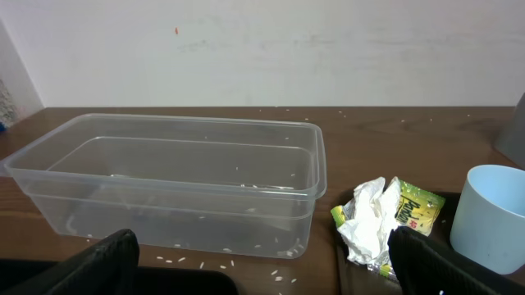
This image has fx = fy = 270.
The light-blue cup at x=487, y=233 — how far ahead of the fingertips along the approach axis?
10.4 centimeters
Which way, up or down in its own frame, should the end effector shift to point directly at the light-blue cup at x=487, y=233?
down
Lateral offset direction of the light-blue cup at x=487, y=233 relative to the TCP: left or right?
right
